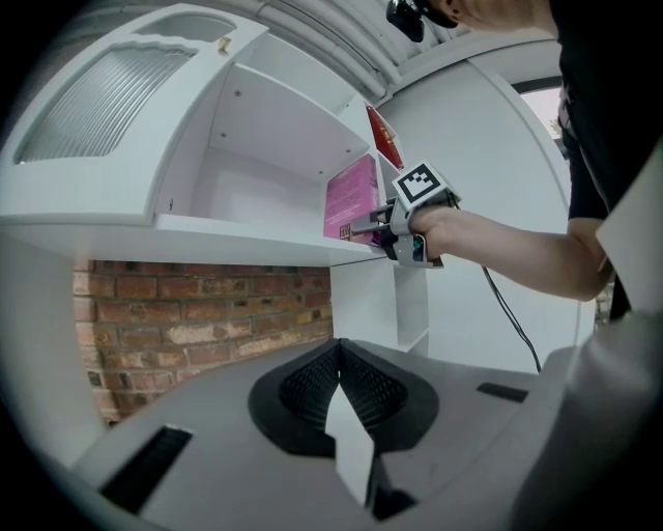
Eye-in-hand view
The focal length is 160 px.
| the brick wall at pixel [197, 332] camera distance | 30.4 centimetres |
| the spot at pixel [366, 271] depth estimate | 40.9 centimetres |
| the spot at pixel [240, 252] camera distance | 22.9 centimetres |
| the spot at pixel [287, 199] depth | 45.4 centimetres |
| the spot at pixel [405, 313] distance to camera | 58.5 centimetres |
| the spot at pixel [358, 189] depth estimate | 35.0 centimetres |
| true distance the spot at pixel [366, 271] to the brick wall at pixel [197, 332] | 47.2 centimetres |
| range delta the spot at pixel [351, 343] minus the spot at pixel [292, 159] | -31.3 centimetres |
